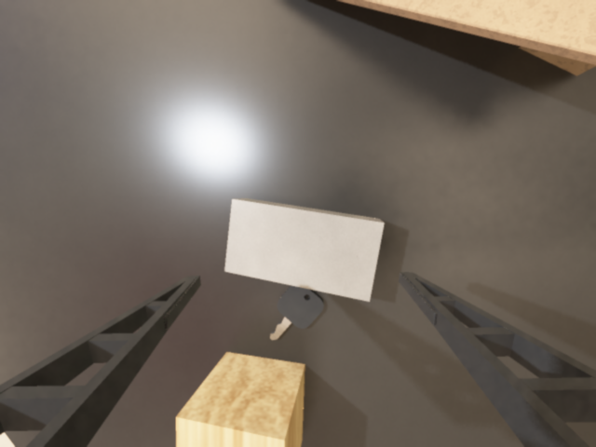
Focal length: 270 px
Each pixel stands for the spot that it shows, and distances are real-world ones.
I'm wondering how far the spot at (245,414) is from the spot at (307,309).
6.5 centimeters.
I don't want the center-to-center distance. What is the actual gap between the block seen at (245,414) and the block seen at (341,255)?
6.2 centimeters.
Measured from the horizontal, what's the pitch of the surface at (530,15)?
17°.
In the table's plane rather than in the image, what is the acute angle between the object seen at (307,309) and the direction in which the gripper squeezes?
51°.
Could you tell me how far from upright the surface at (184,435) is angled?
90°.
